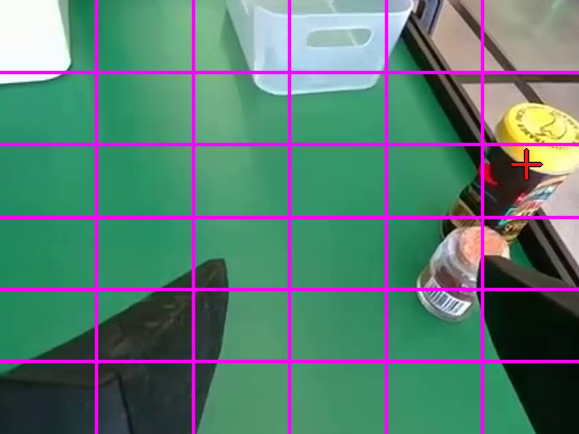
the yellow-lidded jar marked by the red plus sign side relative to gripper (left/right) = right
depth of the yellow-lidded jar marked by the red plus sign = 25.0 cm
